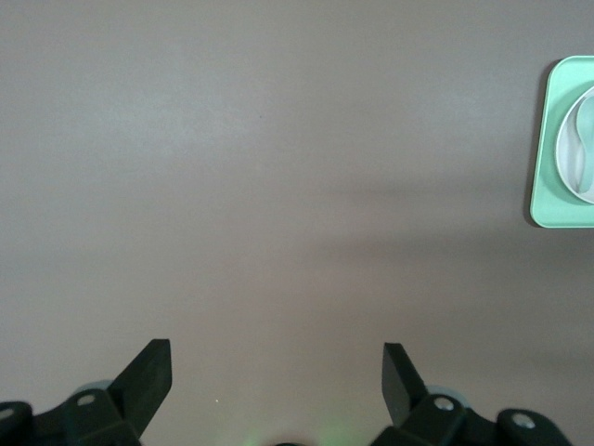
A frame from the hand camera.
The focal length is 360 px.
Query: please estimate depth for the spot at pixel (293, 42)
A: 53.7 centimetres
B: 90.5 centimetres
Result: A
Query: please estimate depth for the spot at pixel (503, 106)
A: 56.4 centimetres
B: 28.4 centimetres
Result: A
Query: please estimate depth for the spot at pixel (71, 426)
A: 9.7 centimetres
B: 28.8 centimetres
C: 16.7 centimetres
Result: A
